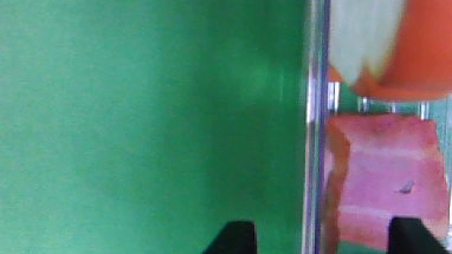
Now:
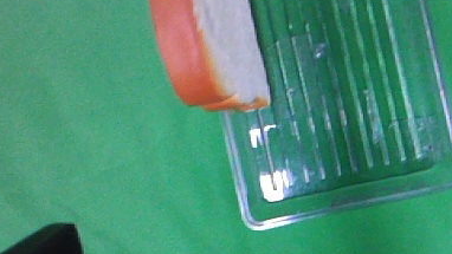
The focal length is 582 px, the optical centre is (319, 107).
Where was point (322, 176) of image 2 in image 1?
hidden
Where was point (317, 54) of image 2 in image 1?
out of view
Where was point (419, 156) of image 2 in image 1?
out of view
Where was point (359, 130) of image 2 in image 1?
out of view
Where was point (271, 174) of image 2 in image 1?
hidden
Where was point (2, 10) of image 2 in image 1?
out of view
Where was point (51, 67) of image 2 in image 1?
out of view
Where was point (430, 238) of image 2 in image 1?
out of view
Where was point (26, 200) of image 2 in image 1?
out of view
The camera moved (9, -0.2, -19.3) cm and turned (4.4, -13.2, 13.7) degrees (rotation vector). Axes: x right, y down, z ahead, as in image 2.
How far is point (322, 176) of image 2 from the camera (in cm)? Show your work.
Same point in image 1: hidden, so can't triangulate
Depth by eye ~ 38.4 cm
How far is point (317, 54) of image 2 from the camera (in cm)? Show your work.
Same point in image 1: out of view, so can't triangulate
Depth by eye ~ 38.4 cm
